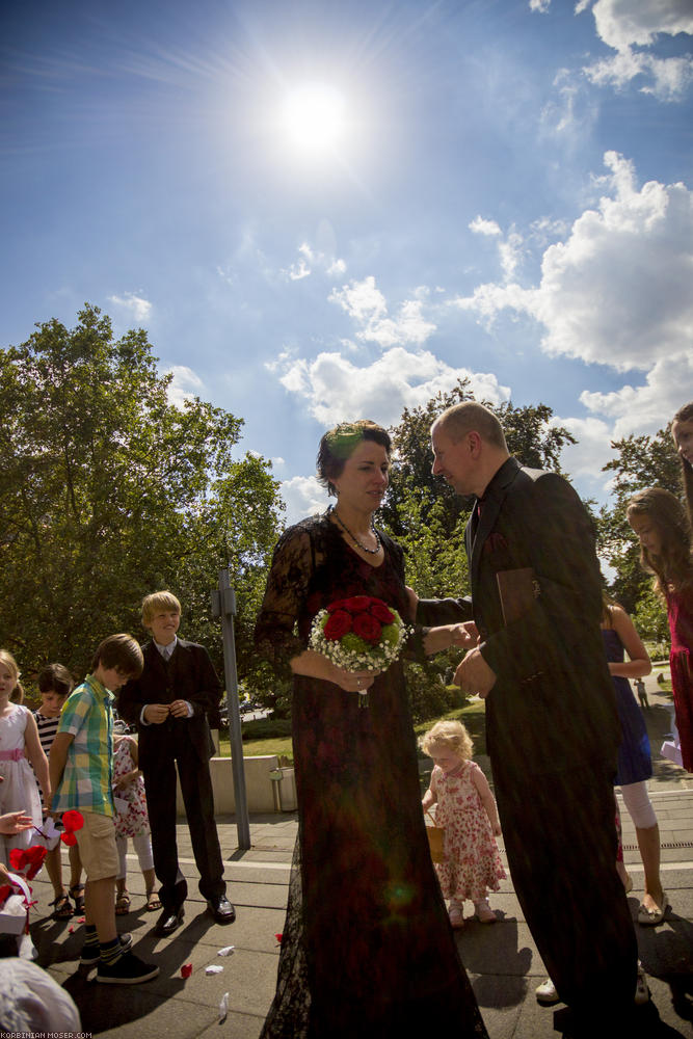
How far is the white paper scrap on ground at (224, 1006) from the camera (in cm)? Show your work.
Opposite edges: (225, 992), (222, 1024)
Actual span ≈ 16.4 cm
Span in pixels = √((225 − 222)² + (1024 − 992)²) = 32 px
Focal length ≈ 610 px
Depth = focal length × actual span ÷ span in pixels = 610 × 16.4 ÷ 32 = 312.6 cm
